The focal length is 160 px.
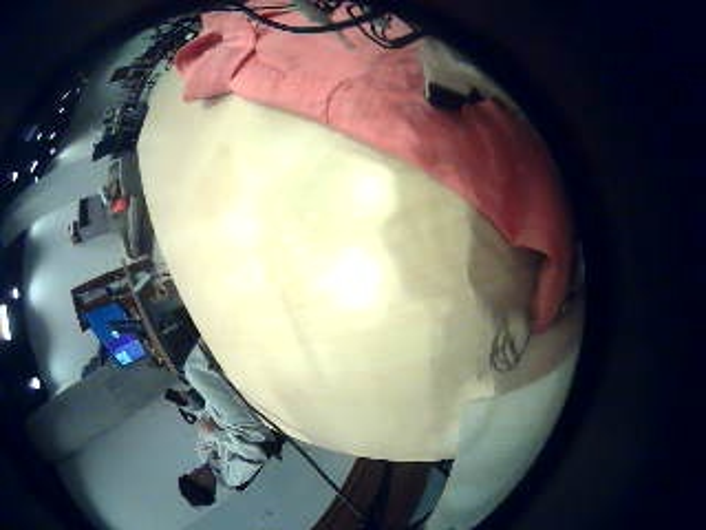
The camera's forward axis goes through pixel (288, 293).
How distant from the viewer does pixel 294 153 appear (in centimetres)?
7.0

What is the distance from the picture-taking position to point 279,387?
0.177 metres

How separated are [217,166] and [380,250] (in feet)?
0.431

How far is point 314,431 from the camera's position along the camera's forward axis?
0.595ft

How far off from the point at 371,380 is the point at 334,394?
42mm

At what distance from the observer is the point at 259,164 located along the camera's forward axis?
8.4 cm

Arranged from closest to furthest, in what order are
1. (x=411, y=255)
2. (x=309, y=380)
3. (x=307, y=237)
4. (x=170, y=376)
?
(x=411, y=255) < (x=307, y=237) < (x=309, y=380) < (x=170, y=376)

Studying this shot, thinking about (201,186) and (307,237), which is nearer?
(307,237)

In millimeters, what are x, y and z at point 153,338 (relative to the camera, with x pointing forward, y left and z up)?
(714, 728, -243)

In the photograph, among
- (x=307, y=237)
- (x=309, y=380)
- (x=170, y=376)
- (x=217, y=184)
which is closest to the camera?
(x=307, y=237)

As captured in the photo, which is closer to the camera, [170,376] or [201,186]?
[201,186]

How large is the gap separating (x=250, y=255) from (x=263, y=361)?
114mm

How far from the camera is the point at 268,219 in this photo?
97 mm

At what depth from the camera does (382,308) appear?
7.8 cm

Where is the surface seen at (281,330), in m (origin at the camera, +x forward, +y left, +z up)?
(0.131, 0.006, -0.029)

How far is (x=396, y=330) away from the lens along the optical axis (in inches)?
3.04

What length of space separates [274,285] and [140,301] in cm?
101.3

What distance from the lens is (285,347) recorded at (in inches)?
5.41

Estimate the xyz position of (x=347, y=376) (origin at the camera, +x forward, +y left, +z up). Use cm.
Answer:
(10.9, -4.3, -6.1)

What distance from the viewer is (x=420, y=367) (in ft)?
0.245

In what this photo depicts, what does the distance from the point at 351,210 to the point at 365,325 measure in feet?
0.201

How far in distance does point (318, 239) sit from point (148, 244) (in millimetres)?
4243

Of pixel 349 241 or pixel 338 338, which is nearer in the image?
pixel 349 241
